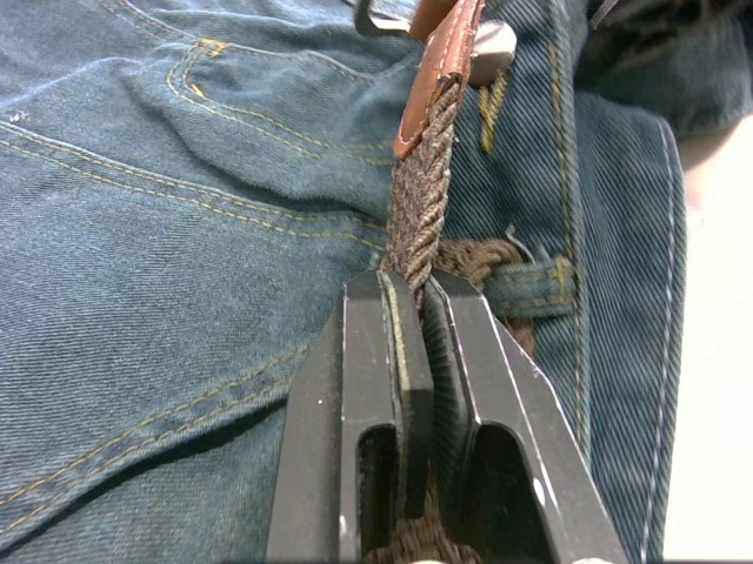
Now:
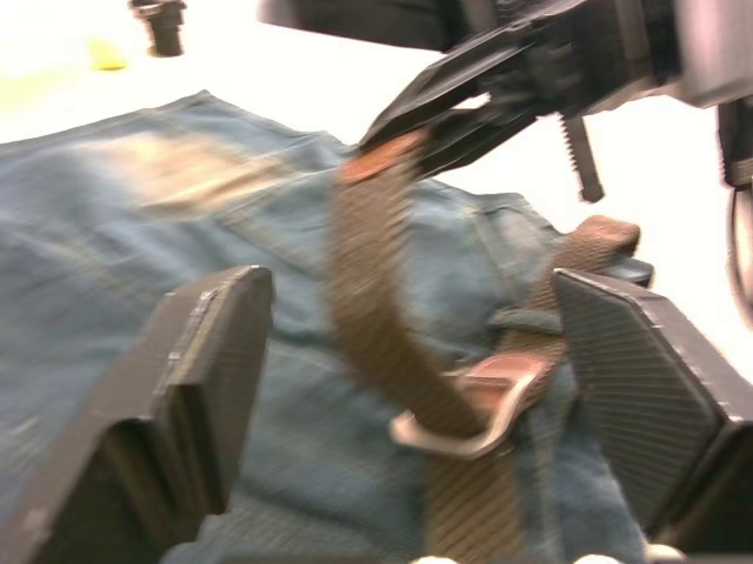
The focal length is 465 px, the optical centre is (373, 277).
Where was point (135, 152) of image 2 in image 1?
out of view
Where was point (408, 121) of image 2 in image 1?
moved
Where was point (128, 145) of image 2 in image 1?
out of view
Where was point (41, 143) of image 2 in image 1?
out of view
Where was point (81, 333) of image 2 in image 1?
[82, 46]
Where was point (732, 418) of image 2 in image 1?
on the gripper
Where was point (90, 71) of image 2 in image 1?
out of view
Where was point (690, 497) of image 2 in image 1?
on the gripper
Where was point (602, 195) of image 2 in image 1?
out of view
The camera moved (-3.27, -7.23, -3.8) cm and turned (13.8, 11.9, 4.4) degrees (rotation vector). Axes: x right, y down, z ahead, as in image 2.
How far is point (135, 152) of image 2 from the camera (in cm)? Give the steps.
Match in image 1: out of view, so can't triangulate
Depth ≈ 40.5 cm
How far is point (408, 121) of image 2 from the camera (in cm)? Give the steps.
Match in image 1: it moved, so can't triangulate
Depth ≈ 16.6 cm
